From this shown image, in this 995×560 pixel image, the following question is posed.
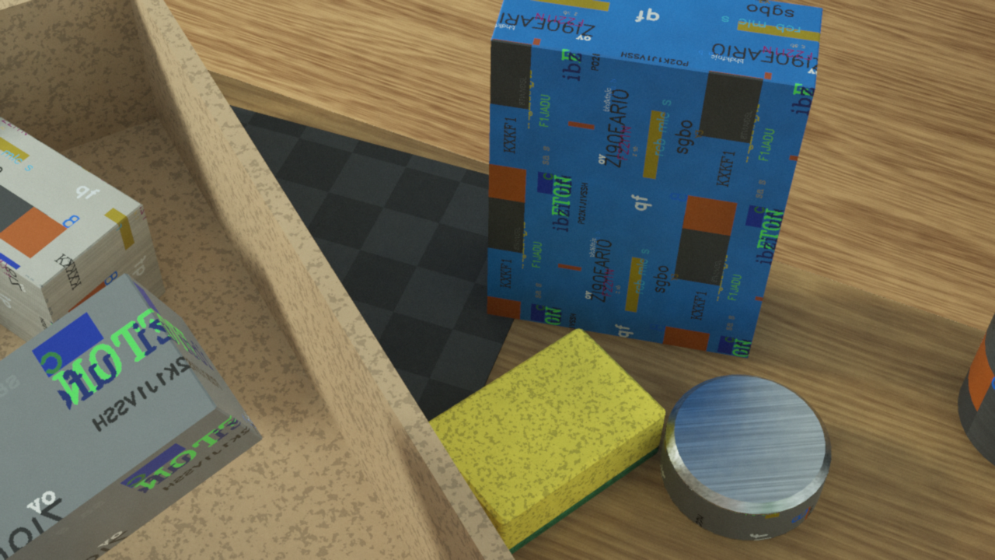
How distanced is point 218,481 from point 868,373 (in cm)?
36.2

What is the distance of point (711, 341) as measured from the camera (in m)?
0.802

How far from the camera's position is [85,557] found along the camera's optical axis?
1.986 ft

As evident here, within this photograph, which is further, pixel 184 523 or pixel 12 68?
pixel 12 68

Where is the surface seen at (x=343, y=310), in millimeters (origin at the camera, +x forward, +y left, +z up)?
(672, 72, -14)

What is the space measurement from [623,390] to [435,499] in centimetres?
15.3

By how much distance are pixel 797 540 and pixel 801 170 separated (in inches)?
46.57

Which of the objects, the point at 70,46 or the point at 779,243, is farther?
the point at 779,243

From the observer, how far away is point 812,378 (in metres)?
0.802

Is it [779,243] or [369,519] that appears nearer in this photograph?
[369,519]

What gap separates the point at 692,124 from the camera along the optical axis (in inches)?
26.78

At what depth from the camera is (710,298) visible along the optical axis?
0.773m

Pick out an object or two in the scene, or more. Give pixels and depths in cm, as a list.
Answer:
- can [745,457]: 72.7 cm
- sponge [549,435]: 72.7 cm

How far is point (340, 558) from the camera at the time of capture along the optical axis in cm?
72.1

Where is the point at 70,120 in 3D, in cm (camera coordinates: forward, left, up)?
(88.4, 26.3, 9.8)

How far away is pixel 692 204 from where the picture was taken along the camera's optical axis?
28.41 inches

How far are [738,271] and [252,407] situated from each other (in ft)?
0.887

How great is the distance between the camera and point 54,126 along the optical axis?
2.893ft
